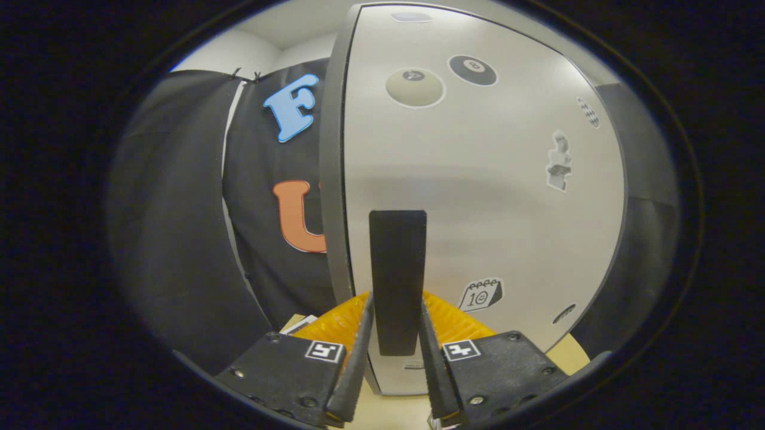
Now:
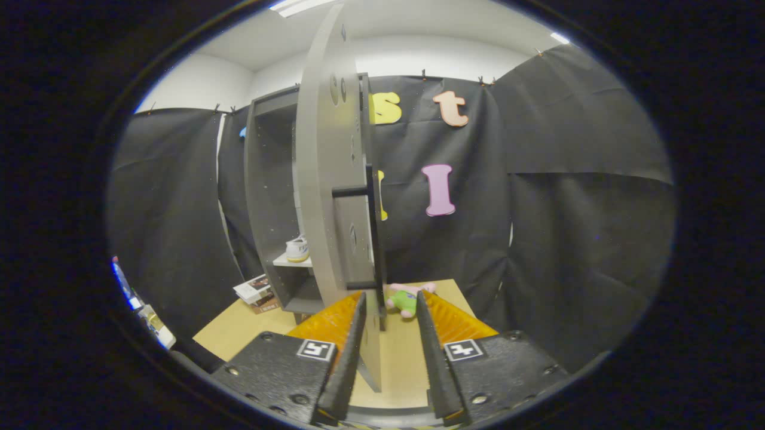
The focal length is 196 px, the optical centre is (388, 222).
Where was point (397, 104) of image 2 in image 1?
hidden
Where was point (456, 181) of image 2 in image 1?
hidden
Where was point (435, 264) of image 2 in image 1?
hidden
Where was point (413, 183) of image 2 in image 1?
hidden
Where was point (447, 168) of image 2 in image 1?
hidden
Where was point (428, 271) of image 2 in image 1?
hidden
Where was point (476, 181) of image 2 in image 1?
hidden
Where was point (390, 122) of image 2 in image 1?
hidden
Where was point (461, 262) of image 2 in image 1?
hidden
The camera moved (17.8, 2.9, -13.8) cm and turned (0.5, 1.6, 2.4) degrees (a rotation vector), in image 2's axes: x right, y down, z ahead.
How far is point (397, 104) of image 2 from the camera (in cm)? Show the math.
In image 1: hidden, so can't triangulate
Depth by eye ≈ 55.6 cm
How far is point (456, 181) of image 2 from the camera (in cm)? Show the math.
In image 1: hidden, so can't triangulate
Depth by eye ≈ 61.4 cm
